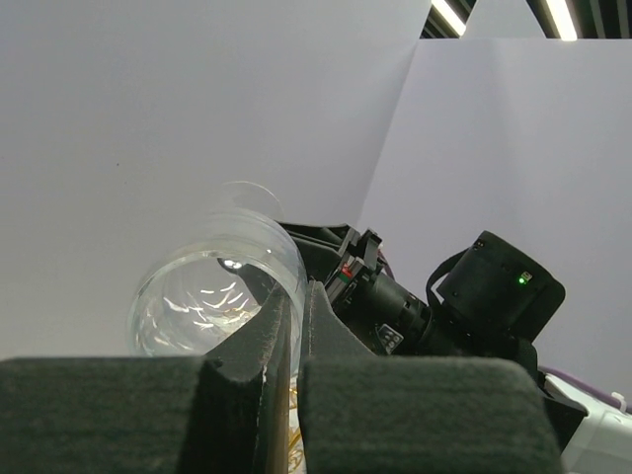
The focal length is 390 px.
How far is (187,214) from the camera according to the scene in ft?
2.300

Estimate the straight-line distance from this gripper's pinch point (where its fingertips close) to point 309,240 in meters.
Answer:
0.125

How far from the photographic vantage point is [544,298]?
26.5 cm

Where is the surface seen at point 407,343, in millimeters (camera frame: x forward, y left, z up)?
(279, -63, -73)

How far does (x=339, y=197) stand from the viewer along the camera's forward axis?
38.38 inches

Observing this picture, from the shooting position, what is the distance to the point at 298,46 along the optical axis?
0.724 m

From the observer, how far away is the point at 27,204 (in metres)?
0.530

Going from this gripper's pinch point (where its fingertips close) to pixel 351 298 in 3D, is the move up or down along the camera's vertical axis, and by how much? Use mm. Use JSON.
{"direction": "down", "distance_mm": 21}

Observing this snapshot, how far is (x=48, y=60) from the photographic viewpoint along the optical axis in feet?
1.590

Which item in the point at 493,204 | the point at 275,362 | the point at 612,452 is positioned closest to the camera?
the point at 275,362

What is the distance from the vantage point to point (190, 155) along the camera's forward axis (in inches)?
26.05

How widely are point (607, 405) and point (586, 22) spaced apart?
2854 mm

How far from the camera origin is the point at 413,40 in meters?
0.940

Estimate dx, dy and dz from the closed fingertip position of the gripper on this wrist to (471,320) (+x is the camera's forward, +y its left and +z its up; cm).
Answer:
(12.2, -11.4, -3.7)

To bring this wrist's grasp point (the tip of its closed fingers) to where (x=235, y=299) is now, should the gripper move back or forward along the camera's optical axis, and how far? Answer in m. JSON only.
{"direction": "forward", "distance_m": 0.020}

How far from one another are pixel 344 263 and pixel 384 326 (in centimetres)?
5.8

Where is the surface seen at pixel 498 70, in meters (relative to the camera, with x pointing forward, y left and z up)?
(0.798, -0.372, 0.356)

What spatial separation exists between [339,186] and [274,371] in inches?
35.49

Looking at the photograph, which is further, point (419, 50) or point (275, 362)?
point (419, 50)

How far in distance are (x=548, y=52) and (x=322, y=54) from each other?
1.425 feet

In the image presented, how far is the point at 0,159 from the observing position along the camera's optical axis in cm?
49.2

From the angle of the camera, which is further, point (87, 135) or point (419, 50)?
point (419, 50)

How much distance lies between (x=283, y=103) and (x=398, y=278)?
1.619ft

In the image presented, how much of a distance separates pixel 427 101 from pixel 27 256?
0.845 meters

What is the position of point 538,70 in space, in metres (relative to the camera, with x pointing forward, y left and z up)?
(0.744, -0.426, 0.333)

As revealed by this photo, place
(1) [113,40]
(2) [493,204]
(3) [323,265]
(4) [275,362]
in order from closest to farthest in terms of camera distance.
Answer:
(4) [275,362] → (3) [323,265] → (1) [113,40] → (2) [493,204]

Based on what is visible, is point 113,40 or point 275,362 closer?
point 275,362
